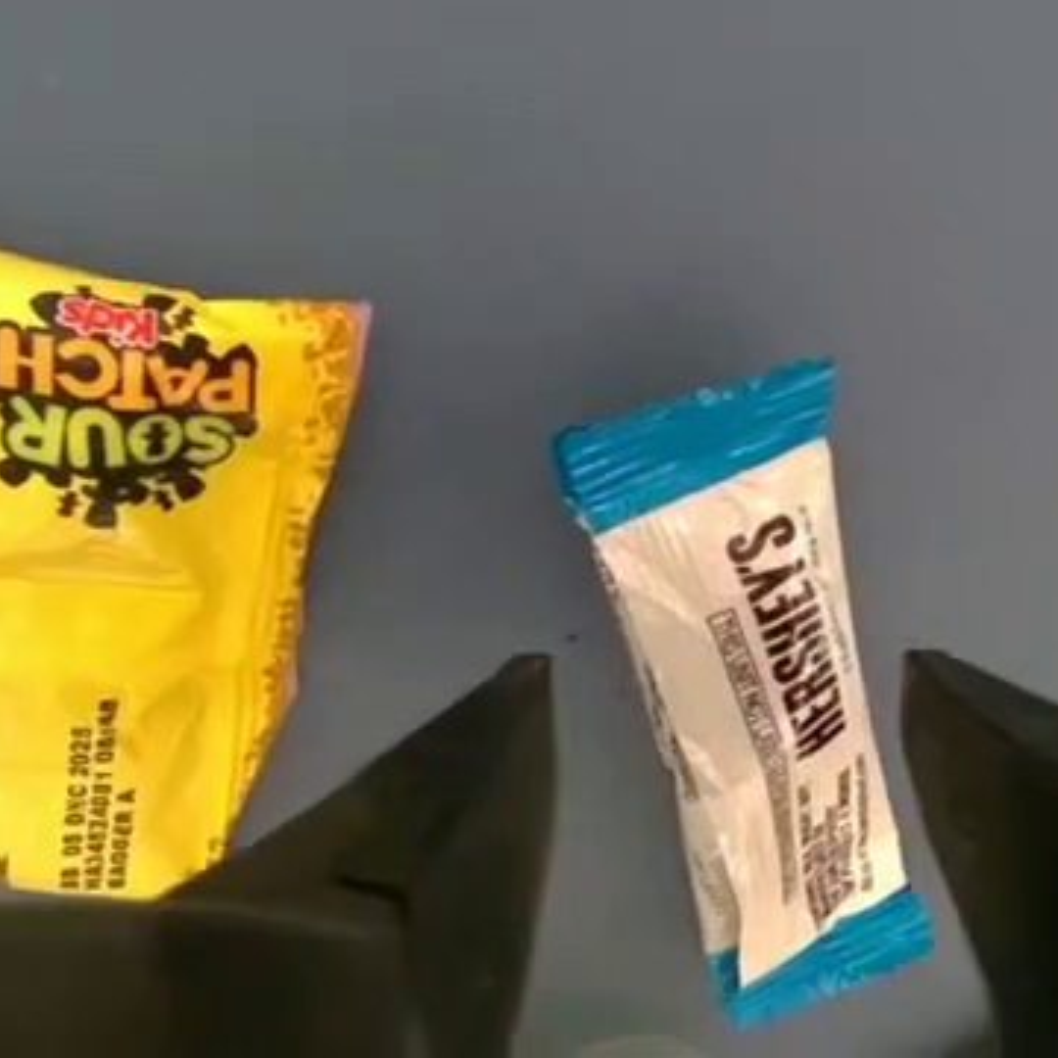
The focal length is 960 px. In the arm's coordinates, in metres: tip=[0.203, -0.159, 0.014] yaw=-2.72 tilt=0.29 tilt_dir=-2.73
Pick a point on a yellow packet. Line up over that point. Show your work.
Yellow packet: at (16, 592)
Going straight down, the gripper lands at: (673, 635)
Gap right in the picture ~ -0.070 m
Gap up in the picture ~ 0.019 m
Picture right, in the arm's axes = (cos(yaw), sin(yaw)) = (cos(-2.72), sin(-2.72)) = (-0.912, -0.409)
Picture up, in the arm's axes = (-sin(yaw), cos(yaw)) = (0.409, -0.912)
Move = gap right * picture right + gap up * picture up = -0.070 * (-0.912, -0.409) + 0.019 * (0.409, -0.912) = (0.072, 0.011) m
Goal = tip + move = (0.203, -0.159) + (0.072, 0.011) = (0.275, -0.148) m
Length of the move = sqrt(0.072**2 + 0.011**2) = 0.073 m
Lined up to begin with (within 0.02 m)? 0.073 >= 0.02, so no
